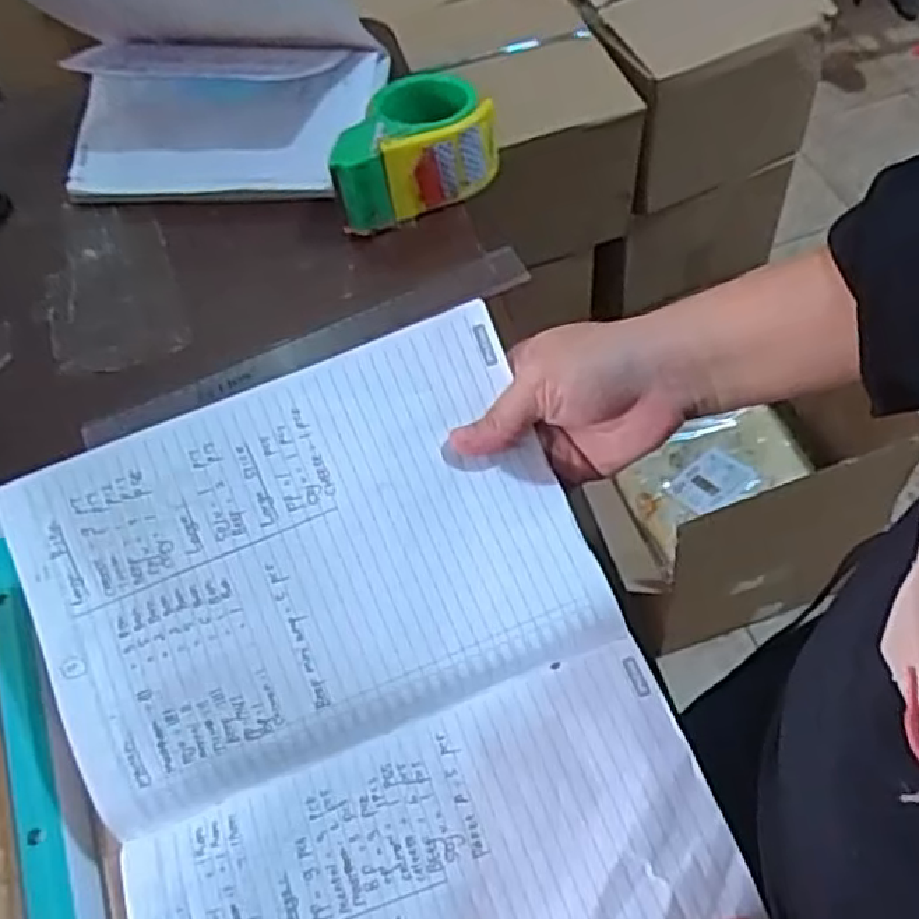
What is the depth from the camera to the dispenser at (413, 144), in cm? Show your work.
Edge pixels: (329, 155), (498, 155)
Actual span across the line of sight ≈ 13.0 cm
Span in the image = 498 - 329 = 169 px
Focal length ≈ 900 px
Distance from the camera = focal length × actual span / span in the image = 900 × 13.0 / 169 = 69.2 cm
